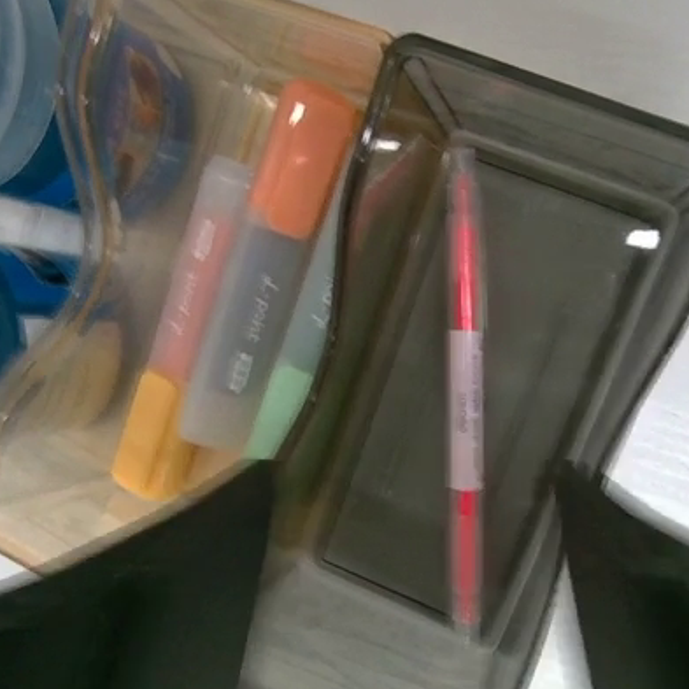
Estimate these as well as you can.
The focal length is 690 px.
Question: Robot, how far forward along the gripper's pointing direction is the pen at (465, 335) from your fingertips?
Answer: 6.2cm

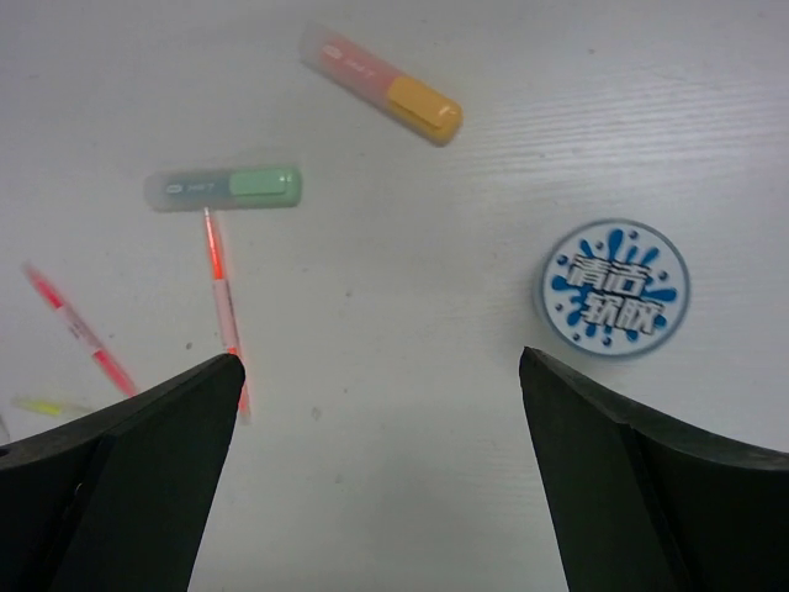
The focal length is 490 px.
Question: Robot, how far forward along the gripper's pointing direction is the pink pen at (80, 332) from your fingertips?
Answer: 13.9cm

